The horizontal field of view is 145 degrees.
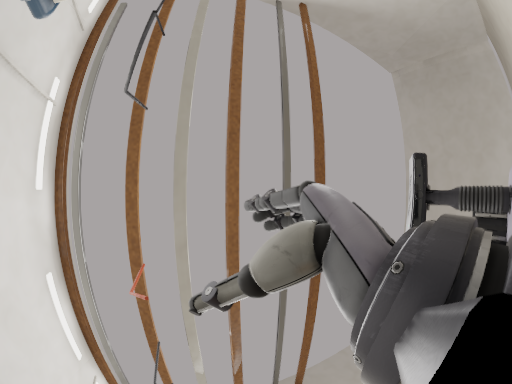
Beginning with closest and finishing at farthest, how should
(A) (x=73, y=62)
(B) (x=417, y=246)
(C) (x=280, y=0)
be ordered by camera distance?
(B) (x=417, y=246), (A) (x=73, y=62), (C) (x=280, y=0)

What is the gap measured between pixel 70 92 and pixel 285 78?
9.615 ft

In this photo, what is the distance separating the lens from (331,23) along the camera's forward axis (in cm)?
322.1

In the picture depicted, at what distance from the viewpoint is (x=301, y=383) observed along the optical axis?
9.148ft

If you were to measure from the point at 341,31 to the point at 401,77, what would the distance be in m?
2.669

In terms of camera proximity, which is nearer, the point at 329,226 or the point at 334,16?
the point at 329,226

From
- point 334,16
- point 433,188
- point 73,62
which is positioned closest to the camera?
point 73,62

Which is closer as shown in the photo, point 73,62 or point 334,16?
point 73,62

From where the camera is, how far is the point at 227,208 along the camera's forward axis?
2.192m

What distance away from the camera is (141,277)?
1.778 metres

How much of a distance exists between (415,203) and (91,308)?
2648 millimetres

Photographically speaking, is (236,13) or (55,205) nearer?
(55,205)

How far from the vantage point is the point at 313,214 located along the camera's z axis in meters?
0.092

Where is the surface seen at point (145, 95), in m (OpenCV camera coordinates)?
(-1.186, -1.036, 1.777)

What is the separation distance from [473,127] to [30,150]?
24.566ft

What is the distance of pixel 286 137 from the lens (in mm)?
2735

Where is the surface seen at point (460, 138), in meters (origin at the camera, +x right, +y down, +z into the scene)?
(5.095, -1.333, 3.058)

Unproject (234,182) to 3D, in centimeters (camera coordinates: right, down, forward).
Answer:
(-23.7, -10.5, 221.8)

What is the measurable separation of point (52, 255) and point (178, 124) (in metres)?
2.026

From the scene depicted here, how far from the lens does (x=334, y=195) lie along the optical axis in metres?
0.094

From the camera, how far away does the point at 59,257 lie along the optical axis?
135.5cm

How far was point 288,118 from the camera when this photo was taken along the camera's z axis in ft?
9.028

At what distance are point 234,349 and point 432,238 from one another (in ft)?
10.144
